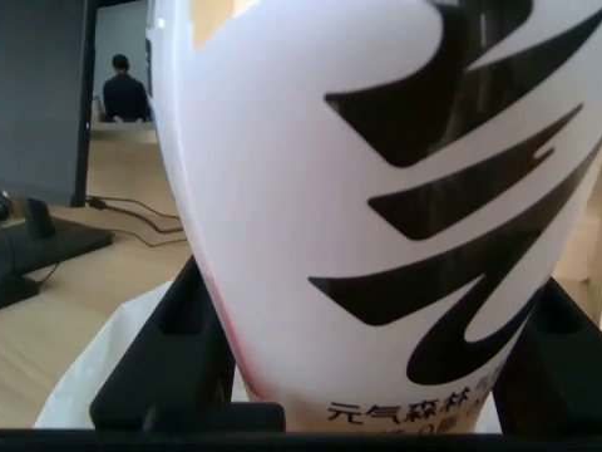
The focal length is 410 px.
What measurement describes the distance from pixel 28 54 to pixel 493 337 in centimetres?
63.9

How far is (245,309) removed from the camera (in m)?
0.067

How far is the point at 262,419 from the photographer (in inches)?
2.49

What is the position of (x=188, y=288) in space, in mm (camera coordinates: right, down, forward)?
(-26, 14, 95)

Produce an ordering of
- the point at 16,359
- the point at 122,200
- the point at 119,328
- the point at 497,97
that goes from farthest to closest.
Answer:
the point at 122,200, the point at 16,359, the point at 119,328, the point at 497,97

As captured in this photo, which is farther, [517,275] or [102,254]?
[102,254]

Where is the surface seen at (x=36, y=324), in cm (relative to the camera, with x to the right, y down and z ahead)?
(-26.5, 9.9, 42.2)

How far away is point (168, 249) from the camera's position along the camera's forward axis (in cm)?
59.2

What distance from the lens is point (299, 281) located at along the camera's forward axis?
5.9cm

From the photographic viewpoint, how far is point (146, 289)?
471 mm

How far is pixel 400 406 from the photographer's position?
0.072m

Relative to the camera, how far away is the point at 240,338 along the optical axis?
0.074 metres

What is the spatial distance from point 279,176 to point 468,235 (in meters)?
0.027

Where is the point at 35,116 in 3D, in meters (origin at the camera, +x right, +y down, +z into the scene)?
(-0.330, -0.137, 0.521)

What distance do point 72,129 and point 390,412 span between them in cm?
51.4

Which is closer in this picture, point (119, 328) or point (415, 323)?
point (415, 323)

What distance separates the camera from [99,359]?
224mm

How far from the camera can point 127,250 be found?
60.1cm

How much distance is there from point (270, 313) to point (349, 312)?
0.042 feet

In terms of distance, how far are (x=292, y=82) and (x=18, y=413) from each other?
14.02 inches

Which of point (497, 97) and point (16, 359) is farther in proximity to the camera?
point (16, 359)

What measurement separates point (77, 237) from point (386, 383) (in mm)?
672

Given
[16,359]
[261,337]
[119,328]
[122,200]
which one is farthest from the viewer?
[122,200]
